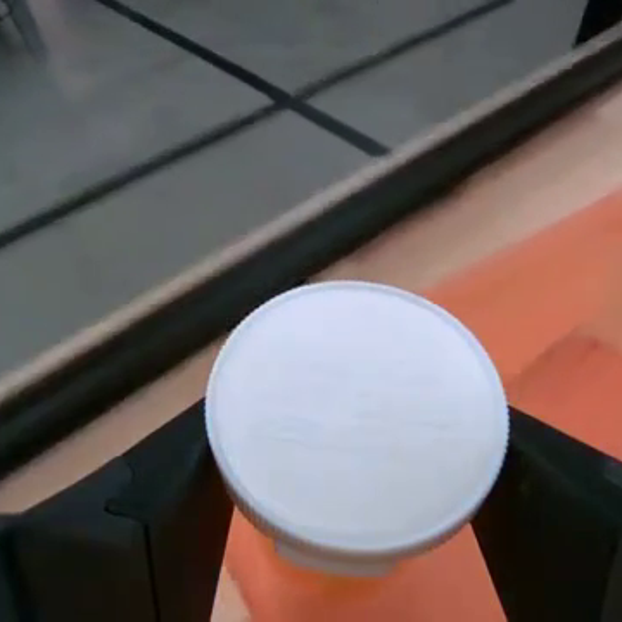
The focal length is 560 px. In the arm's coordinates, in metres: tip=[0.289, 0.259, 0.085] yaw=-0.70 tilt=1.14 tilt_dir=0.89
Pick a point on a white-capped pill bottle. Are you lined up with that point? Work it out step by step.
White-capped pill bottle: at (358, 424)
Spot straight below the gripper: (351, 414)
Error right in the picture: about -0.001 m
Error up in the picture: about -0.018 m
Picture right, in the arm's axes = (cos(yaw), sin(yaw)) = (cos(-0.70), sin(-0.70)) = (0.765, -0.644)
Picture up, in the arm's axes = (-sin(yaw), cos(yaw)) = (0.644, 0.765)
Move = error right * picture right + error up * picture up = -0.001 * (0.765, -0.644) + (-0.018) * (0.644, 0.765) = (-0.012, -0.013) m
Goal = tip + move = (0.289, 0.259) + (-0.012, -0.013) = (0.277, 0.246) m
Distance to move = sqrt((-0.012)^2 + (-0.013)^2) = 0.018 m
Lined up (within 0.02 m)? 0.018 < 0.02, so yes
